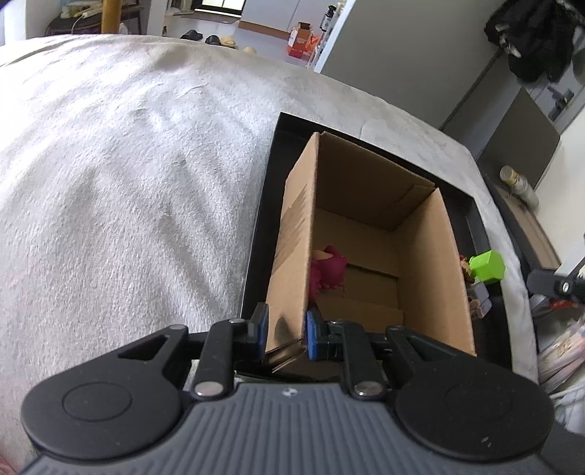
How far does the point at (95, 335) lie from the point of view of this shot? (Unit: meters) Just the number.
0.181

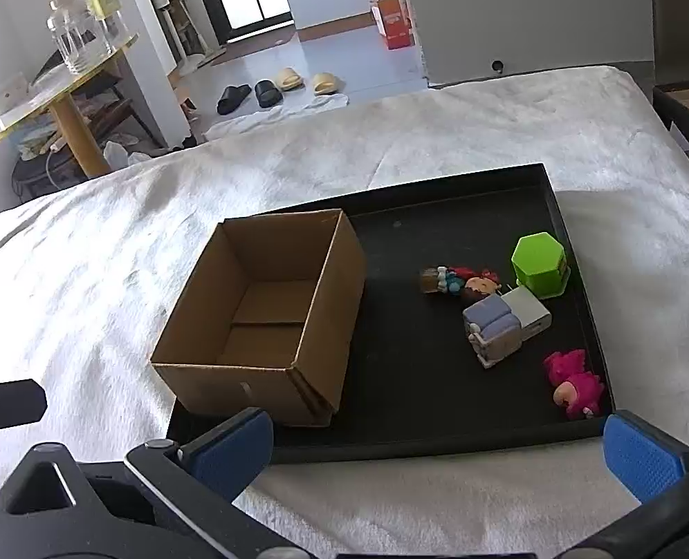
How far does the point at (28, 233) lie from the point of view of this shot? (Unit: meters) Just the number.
1.069

